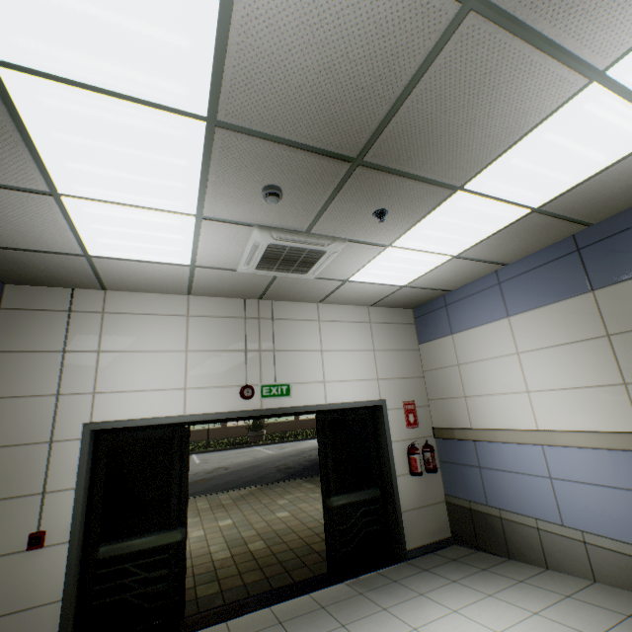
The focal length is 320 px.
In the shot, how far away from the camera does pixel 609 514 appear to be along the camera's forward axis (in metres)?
3.24

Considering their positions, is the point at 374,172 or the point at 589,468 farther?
the point at 589,468

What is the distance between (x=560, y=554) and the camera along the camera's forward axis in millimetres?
3621

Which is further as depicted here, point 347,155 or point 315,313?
point 315,313

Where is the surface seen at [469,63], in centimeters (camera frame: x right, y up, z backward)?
(81, 133, -167)

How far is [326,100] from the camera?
5.91 ft

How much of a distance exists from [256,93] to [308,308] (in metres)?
3.65

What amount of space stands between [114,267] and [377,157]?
3000 millimetres

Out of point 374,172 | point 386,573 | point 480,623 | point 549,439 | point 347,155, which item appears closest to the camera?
point 347,155

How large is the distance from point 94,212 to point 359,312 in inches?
159

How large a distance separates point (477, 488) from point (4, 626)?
18.2ft

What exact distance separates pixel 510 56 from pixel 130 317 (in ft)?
14.6

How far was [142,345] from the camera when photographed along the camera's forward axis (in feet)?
13.4

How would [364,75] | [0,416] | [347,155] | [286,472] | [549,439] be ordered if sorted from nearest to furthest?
1. [364,75]
2. [347,155]
3. [0,416]
4. [549,439]
5. [286,472]

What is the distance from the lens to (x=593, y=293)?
3.44 metres

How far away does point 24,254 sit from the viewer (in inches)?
122

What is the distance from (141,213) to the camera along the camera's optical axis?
8.66 ft

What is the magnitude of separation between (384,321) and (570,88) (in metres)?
4.15

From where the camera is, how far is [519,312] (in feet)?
13.7

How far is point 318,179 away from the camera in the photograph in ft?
7.93

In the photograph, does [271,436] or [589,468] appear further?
[271,436]

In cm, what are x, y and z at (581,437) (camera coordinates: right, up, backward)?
(290, -133, -345)

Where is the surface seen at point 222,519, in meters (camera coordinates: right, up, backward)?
(-2.08, -4.54, -7.04)
